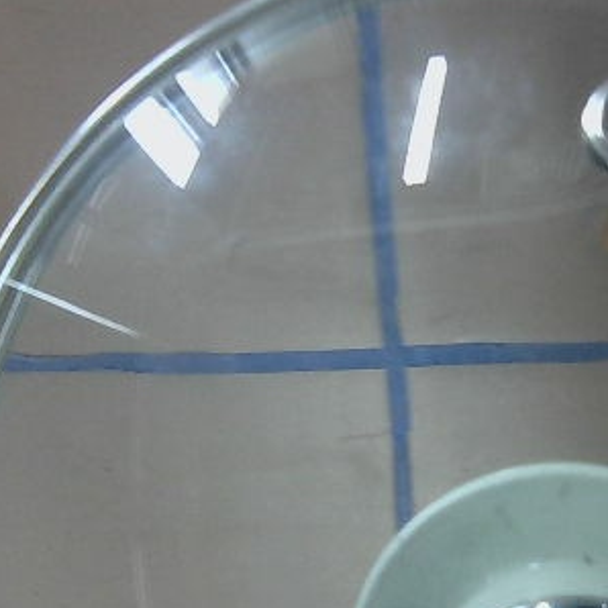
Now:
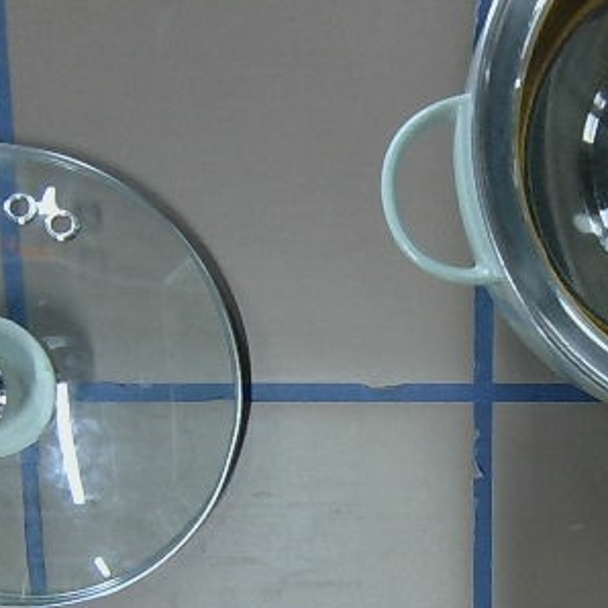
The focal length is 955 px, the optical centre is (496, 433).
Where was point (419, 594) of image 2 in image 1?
out of view
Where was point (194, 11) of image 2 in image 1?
out of view
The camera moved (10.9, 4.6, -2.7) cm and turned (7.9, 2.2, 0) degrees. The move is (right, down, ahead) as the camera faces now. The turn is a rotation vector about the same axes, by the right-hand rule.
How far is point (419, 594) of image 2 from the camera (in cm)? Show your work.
In image 1: out of view, so can't triangulate
Depth by eye ≈ 52.2 cm
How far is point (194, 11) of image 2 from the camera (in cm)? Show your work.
In image 1: out of view, so can't triangulate
Depth by eye ≈ 47.1 cm
